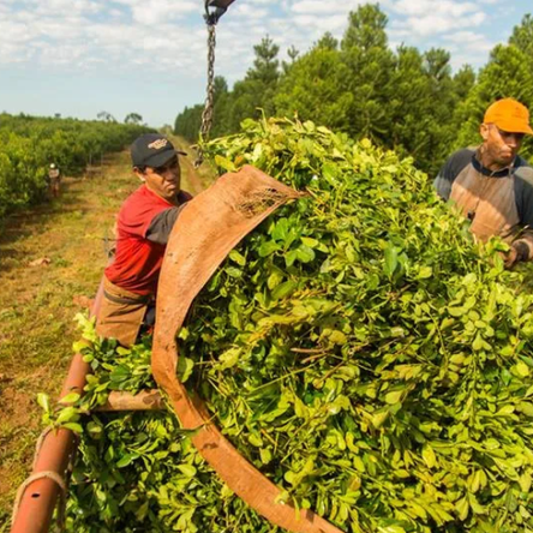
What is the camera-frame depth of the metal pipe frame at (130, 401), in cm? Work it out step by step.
Edges: (96, 408), (164, 406)
Physical size across the line of sight ≈ 24.8 cm
Size in the image = √((164 - 96)² + (408 - 406)²) = 68 px
Focal length ≈ 510 px
Distance from the camera = focal length × physical size / size in the image = 510 × 24.8 / 68 = 186.0 cm
